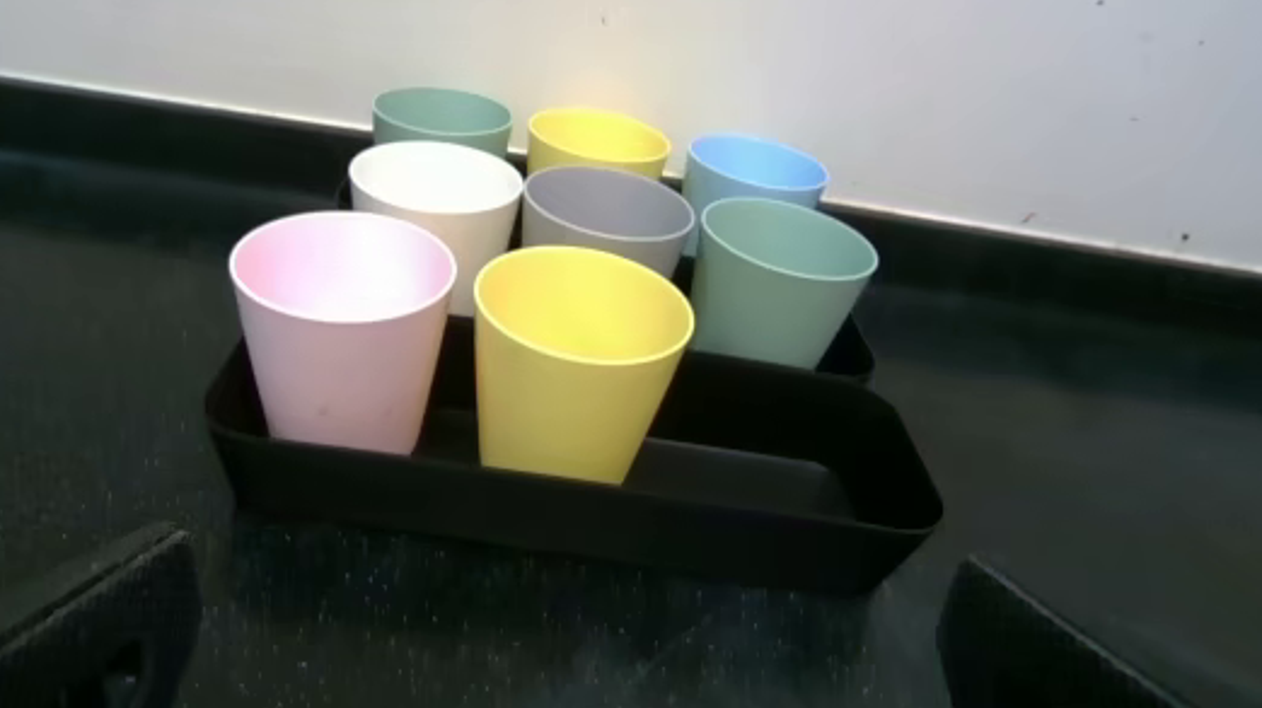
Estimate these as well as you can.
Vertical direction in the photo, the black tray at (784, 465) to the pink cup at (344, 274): up.
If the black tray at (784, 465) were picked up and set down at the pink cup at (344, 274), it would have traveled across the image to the left.
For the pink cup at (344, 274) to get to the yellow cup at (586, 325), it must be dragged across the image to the right.
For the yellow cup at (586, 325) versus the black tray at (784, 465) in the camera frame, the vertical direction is up.
